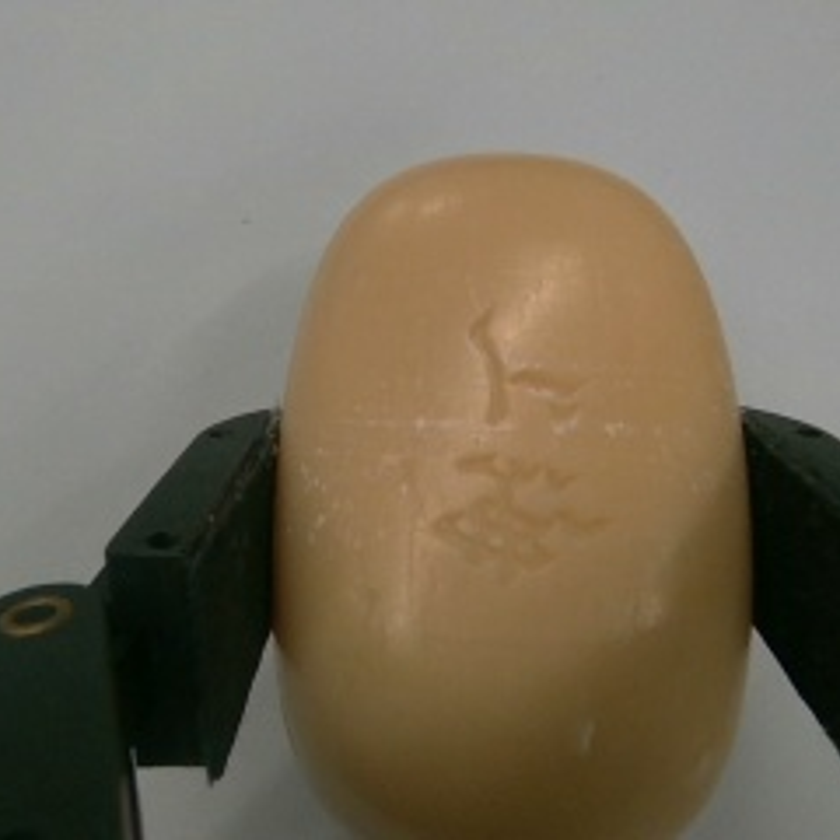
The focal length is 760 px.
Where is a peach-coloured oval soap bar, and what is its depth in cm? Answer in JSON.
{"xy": [512, 558], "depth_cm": 7.5}
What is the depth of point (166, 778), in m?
0.12
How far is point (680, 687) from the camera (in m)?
0.07
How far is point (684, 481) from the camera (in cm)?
7.8
